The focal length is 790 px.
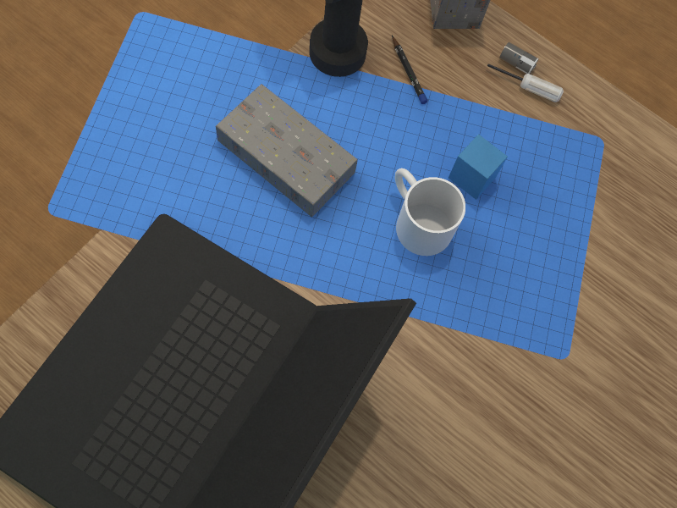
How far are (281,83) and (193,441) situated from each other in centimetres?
50.6

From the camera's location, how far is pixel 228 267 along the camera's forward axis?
3.277 feet

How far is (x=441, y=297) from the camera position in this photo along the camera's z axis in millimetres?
1018

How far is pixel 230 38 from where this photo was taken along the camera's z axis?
3.730ft

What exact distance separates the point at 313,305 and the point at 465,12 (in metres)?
0.485

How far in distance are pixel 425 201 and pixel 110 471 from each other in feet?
1.682

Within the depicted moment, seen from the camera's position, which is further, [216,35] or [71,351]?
[216,35]

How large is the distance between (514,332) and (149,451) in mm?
469

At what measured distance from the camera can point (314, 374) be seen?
2.809 feet

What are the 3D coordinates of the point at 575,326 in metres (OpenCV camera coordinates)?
(0.304, 0.093, 1.018)

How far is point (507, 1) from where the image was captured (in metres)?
2.096

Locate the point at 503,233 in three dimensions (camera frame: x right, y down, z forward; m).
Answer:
(0.221, -0.028, 1.057)

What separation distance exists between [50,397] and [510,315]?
0.571 m

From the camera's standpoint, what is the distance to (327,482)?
0.925m

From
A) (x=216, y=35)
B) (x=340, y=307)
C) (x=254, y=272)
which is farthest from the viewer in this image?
(x=216, y=35)

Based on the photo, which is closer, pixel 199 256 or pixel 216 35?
pixel 199 256

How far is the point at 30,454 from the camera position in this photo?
0.900m

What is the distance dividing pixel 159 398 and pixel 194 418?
1.90 inches

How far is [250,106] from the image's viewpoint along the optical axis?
105.4 centimetres

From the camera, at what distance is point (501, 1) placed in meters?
2.094

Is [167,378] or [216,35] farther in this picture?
[216,35]

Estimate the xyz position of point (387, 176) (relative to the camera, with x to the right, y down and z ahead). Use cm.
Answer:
(6.6, -10.5, 107.5)

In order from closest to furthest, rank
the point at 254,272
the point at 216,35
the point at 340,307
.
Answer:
1. the point at 340,307
2. the point at 254,272
3. the point at 216,35
